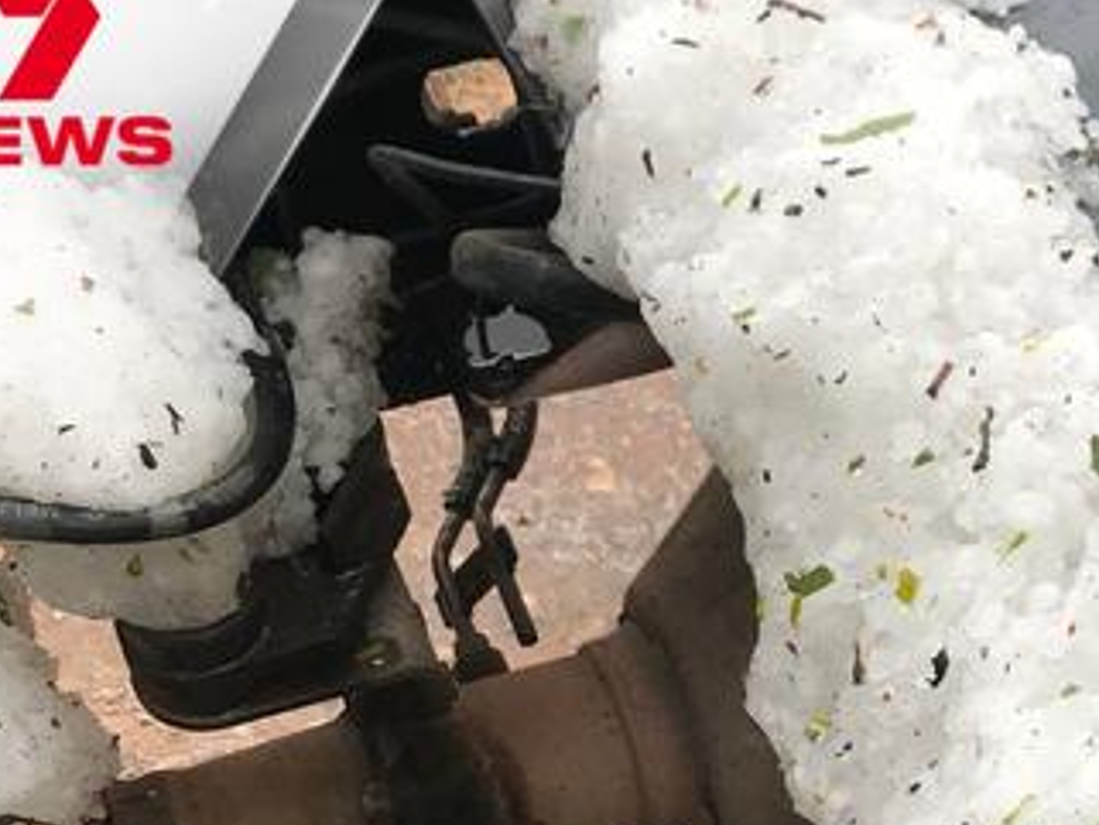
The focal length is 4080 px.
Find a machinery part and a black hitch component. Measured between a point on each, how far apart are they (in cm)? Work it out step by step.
Machinery part: at (525, 754), depth ≈ 190.9 cm
Black hitch component: at (282, 617), depth ≈ 177.2 cm
Gap in the image plane ≈ 11.2 cm
Depth gap = 190.9 − 177.2 = 13.7 cm
Total distance = √(gap in the image plane² + depth gap²) = √(11.2² + 13.7²) = 17.7 cm
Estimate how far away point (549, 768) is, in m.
1.91
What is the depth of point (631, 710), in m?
1.92
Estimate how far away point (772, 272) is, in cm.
146.2
